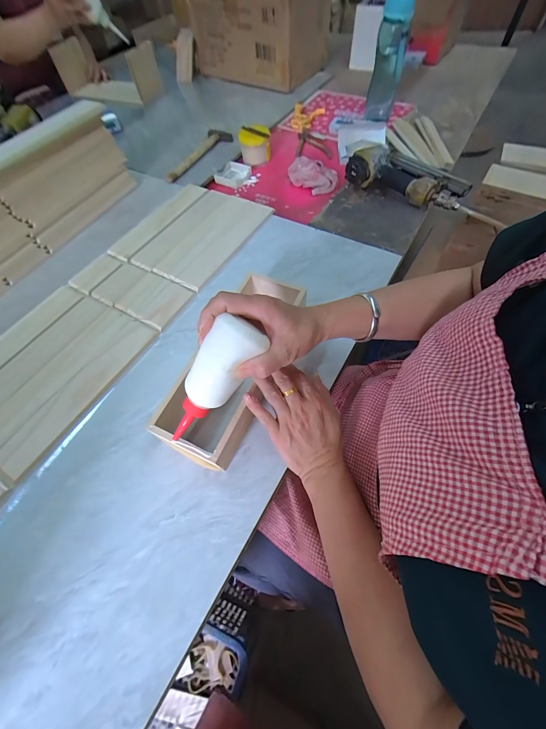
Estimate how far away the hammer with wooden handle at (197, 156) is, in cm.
73.6
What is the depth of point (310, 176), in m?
0.670
